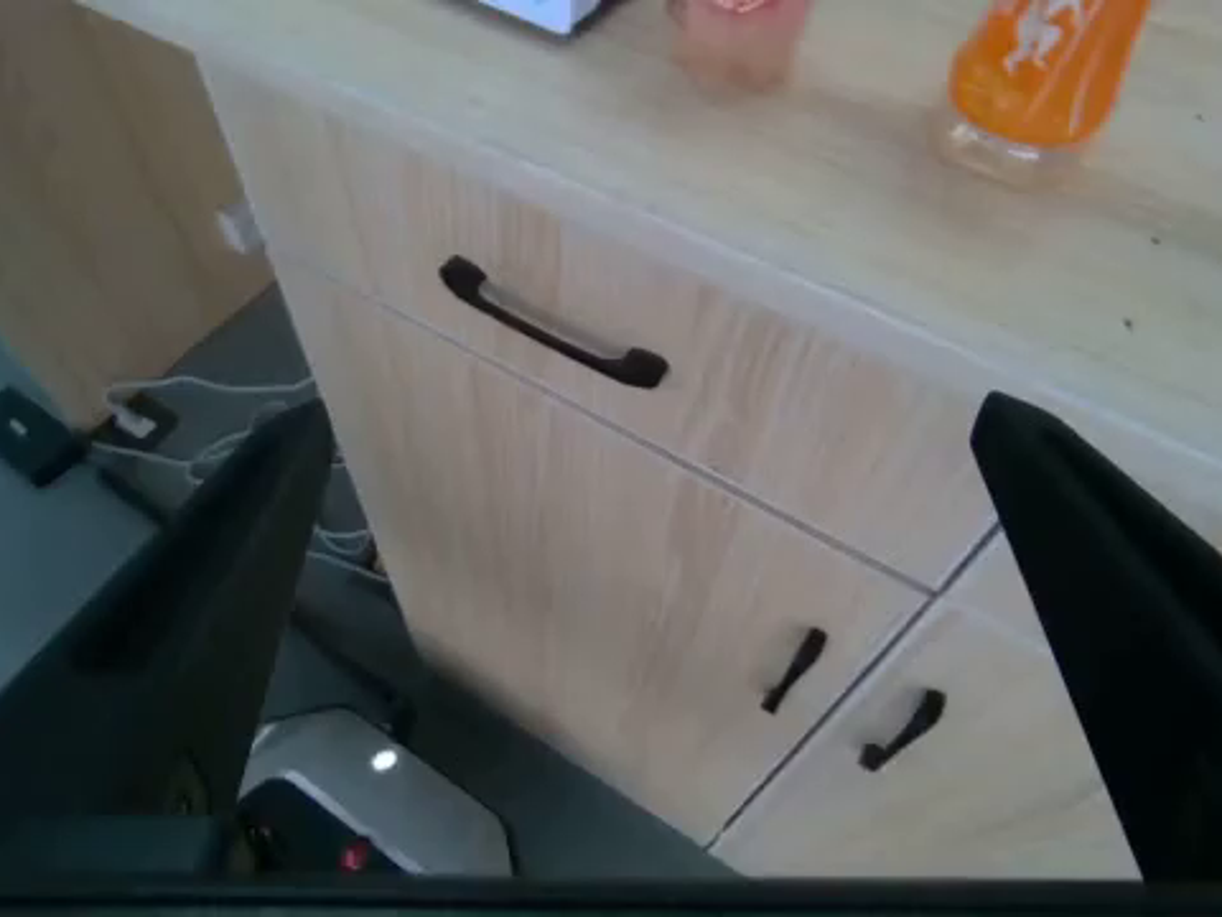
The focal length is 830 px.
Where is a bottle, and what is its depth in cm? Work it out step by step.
Position in the image: (1039, 64)
Opposite edges: (961, 50), (1114, 104)
Apparent size = √((1114 - 961)² + (104 - 50)²) = 162 px
Actual size ≈ 6.8 cm
Distance from the camera = focal length · actual size / apparent size = 830 · 6.8 / 162 = 34.8 cm
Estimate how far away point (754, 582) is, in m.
0.521
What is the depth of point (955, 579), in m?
0.405
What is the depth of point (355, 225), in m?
0.442
